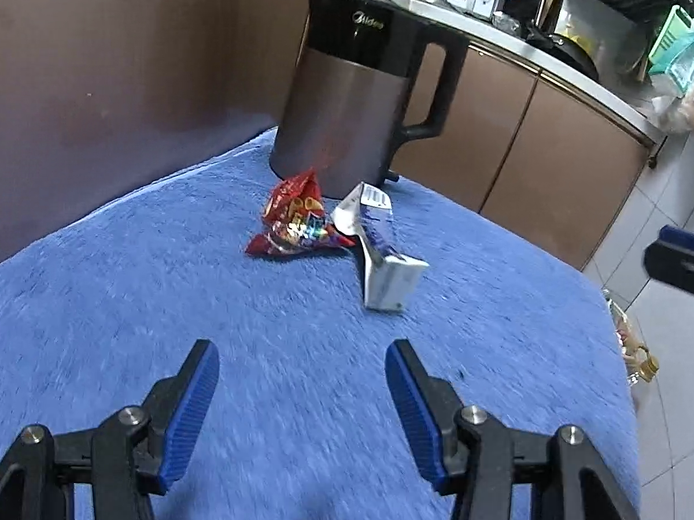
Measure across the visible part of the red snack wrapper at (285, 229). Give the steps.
Actual size ≈ 7.7 cm
Edge pixels: (246, 252), (324, 209)
Size in the image = √((324 - 246)² + (252 - 209)²) = 89 px
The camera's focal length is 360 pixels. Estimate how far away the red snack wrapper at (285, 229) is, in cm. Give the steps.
Distance = focal length · actual size / size in the image = 360 · 7.7 / 89 = 31.1 cm
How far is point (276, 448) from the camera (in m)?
0.18
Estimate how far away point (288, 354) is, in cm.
23.5
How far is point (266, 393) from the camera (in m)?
0.21
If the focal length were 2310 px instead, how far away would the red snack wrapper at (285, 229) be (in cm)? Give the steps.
Distance = focal length · actual size / size in the image = 2310 · 7.7 / 89 = 199.9 cm
